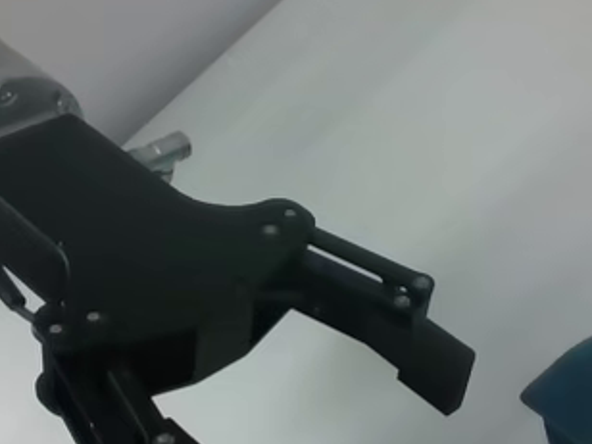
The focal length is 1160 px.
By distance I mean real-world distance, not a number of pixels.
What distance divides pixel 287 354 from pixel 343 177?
4.62 inches

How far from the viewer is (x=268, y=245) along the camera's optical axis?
298mm

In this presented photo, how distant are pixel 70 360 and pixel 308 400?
226 millimetres

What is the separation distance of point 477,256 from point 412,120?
0.130m

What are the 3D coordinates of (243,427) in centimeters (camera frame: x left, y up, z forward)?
(2.3, -8.9, 49.6)

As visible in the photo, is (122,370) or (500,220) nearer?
(122,370)

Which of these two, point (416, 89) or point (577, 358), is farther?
point (416, 89)

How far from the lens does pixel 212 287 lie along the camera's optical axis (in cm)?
28.5

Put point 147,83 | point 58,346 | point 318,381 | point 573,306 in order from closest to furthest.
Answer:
point 58,346 < point 573,306 < point 318,381 < point 147,83

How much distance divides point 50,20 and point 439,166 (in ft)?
1.109

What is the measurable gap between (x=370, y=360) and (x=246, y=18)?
40.6cm

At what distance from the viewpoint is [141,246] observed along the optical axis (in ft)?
0.959

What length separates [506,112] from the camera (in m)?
0.547

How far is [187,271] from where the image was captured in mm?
288

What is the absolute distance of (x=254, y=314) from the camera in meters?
0.295

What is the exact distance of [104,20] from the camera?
2.586 ft

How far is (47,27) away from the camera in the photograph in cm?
77.5

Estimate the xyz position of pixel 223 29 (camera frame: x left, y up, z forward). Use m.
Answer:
(0.050, 0.133, 0.822)

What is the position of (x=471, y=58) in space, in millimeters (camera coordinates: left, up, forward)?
(-88, 82, 601)

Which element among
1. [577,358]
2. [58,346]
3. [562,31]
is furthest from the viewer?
[562,31]

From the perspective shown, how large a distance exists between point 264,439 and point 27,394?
208mm

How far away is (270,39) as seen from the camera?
781 mm

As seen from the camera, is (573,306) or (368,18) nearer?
(573,306)
